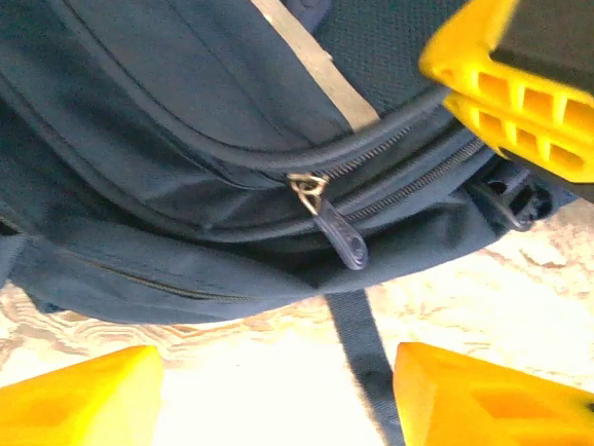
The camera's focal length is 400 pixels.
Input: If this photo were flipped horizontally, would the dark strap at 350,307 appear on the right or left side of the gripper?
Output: left
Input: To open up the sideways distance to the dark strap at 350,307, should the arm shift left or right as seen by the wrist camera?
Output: left
